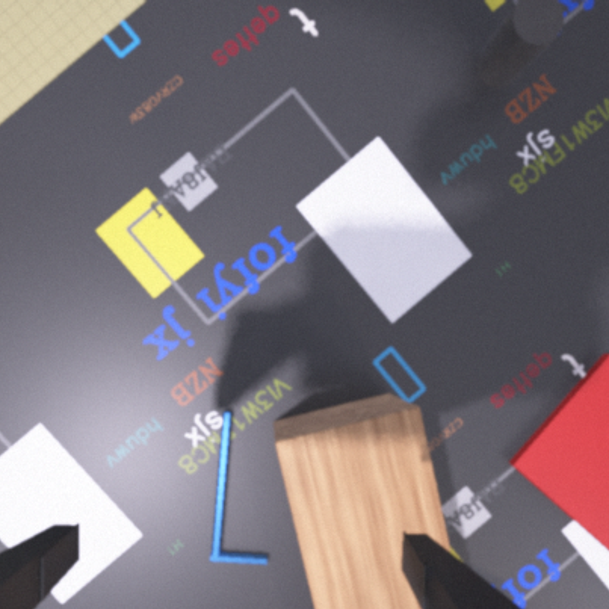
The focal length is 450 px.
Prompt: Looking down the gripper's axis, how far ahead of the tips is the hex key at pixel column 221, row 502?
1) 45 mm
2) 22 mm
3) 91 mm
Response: 3) 91 mm

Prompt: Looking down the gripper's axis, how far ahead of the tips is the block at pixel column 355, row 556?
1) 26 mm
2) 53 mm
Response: 2) 53 mm

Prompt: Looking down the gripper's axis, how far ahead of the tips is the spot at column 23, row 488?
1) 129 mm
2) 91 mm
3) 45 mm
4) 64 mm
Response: 2) 91 mm

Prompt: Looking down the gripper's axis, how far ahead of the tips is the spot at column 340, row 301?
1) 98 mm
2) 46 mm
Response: 1) 98 mm

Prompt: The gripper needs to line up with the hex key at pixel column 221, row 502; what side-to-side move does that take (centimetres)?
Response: 1.8 cm left

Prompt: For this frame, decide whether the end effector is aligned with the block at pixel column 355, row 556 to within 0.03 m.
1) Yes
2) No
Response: 2) No

